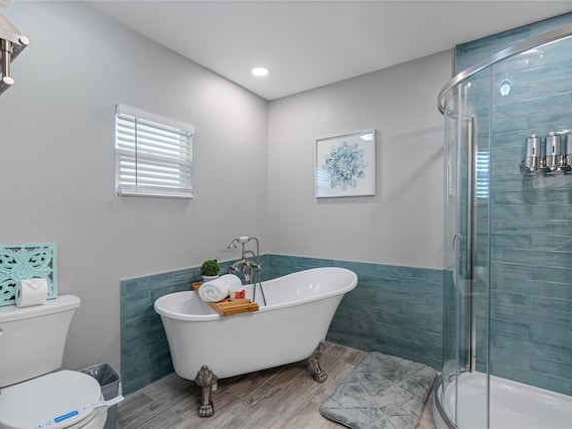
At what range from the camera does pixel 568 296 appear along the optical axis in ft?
6.80

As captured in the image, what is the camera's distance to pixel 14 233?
5.56ft

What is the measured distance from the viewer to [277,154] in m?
3.54

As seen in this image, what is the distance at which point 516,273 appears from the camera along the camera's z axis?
2253mm

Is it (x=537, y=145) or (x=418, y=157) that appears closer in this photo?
(x=537, y=145)

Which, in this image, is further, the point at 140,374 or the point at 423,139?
the point at 423,139

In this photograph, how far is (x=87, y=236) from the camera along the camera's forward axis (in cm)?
200

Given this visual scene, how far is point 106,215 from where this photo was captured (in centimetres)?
210

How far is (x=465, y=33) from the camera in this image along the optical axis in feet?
7.67

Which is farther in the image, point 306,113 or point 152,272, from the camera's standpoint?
point 306,113

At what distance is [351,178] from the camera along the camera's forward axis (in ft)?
10.0

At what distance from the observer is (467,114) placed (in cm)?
207

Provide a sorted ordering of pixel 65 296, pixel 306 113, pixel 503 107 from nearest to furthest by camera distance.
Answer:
pixel 65 296, pixel 503 107, pixel 306 113

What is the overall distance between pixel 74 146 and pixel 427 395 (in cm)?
287

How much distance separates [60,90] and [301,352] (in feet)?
7.65

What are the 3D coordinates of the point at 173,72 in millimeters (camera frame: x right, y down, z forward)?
(-910, -1154, 2543)

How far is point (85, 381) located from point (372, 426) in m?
1.59

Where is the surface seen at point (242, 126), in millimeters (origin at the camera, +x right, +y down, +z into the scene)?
(-450, -902, 3230)

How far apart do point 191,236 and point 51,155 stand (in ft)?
3.80

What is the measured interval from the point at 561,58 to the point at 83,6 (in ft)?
9.93

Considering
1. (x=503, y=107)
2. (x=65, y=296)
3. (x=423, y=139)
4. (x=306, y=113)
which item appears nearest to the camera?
(x=65, y=296)

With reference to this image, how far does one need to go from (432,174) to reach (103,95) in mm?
2540

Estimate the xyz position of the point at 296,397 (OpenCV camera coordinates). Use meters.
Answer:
(0.07, 1.27, 2.20)
